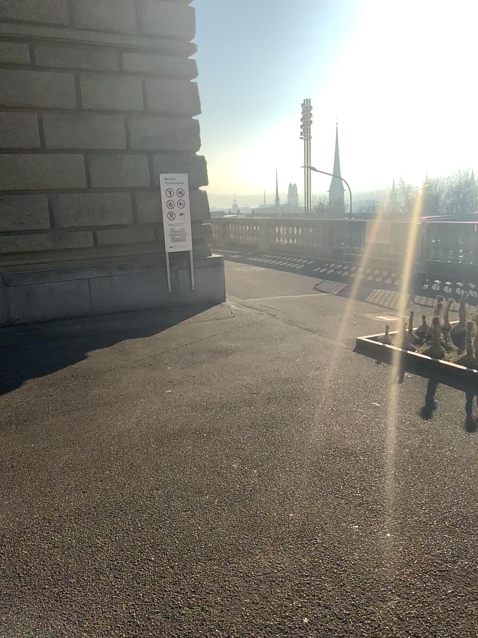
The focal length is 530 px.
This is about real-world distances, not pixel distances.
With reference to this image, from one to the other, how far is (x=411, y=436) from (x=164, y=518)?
1.73 m

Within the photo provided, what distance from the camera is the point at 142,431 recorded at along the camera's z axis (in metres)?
3.63

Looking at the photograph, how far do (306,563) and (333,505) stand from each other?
1.57ft

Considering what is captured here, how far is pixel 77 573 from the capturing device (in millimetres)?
2240

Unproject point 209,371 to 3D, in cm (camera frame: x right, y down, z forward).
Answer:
(-26, 54, 481)

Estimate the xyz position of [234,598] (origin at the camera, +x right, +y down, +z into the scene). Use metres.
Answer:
(-0.02, 1.11, 2.06)

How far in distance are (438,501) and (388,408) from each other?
2.14ft

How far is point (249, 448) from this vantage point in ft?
11.0

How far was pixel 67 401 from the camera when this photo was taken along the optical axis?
4207 mm

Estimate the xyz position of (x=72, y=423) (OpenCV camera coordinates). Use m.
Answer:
(-1.18, 0.79, 3.77)

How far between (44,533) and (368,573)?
1.50 meters

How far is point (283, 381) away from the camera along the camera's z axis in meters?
4.56

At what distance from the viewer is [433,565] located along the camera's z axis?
2217 millimetres

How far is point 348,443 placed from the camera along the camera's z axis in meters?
3.37

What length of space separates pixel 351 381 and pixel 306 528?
215 centimetres

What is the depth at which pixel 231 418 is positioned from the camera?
3.82 meters

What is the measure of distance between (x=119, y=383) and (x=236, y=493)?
2.05 metres

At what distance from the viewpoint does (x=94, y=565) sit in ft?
7.48
